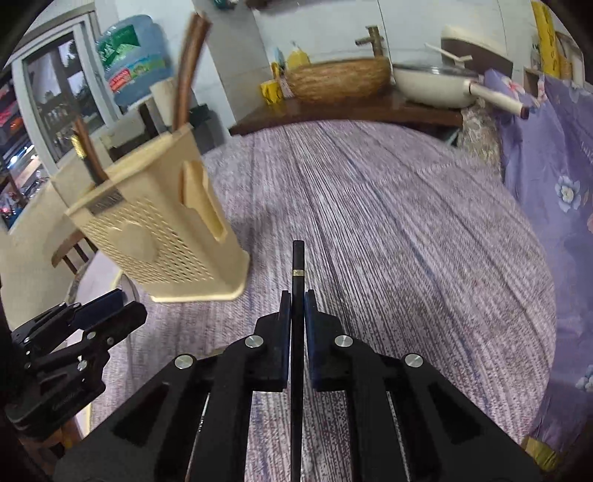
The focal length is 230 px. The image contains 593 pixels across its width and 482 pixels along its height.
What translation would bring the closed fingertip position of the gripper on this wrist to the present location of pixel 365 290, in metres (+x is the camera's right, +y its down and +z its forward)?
(0.058, 0.008, 0.060)

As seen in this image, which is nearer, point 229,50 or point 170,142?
point 170,142

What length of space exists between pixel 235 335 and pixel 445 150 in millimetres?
418

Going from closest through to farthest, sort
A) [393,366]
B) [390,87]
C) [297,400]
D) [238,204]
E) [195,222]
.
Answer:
[393,366], [297,400], [195,222], [238,204], [390,87]

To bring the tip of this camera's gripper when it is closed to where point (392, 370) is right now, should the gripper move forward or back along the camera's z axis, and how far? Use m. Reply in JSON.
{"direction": "back", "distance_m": 0.068}

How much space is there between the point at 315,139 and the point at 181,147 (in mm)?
355

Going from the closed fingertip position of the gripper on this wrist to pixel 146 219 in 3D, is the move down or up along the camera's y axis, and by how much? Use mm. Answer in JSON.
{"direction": "up", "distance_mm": 51}

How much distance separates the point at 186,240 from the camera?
0.16 metres

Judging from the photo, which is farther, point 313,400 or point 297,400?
point 313,400

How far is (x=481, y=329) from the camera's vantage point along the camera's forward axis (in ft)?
0.42

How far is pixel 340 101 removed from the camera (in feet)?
2.00

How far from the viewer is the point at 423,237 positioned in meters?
0.21

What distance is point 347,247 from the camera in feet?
0.75

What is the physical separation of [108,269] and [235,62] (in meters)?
0.88

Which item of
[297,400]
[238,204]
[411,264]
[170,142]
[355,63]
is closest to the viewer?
[297,400]

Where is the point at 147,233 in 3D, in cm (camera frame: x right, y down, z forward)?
(-11.5, -0.5, 14.8)

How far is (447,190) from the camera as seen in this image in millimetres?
248

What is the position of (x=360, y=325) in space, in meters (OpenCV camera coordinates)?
(0.050, 0.069, 0.168)

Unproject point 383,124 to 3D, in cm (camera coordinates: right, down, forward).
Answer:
(19.3, -25.5, 43.7)

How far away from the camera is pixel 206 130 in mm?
838

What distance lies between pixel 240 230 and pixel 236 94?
2.497 feet

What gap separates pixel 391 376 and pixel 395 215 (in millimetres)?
212

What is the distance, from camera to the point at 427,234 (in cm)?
21.0

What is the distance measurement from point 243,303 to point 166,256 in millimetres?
85

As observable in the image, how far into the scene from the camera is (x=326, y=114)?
594 millimetres

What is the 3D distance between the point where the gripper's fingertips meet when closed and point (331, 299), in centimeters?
7.0

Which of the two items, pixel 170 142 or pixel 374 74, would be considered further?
pixel 374 74
